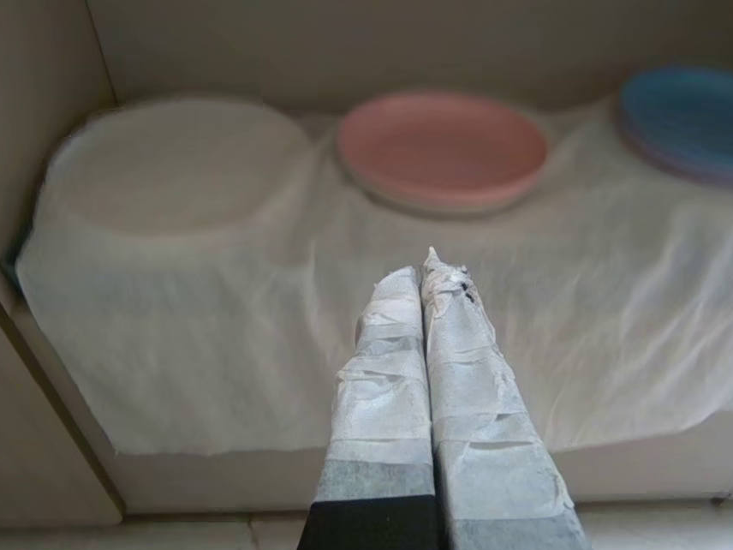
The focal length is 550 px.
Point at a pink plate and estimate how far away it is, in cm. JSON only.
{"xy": [443, 151], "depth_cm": 52.8}
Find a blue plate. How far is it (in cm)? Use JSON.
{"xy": [717, 118], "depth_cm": 56.4}
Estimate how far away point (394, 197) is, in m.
0.456
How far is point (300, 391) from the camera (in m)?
0.515
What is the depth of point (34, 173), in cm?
49.1
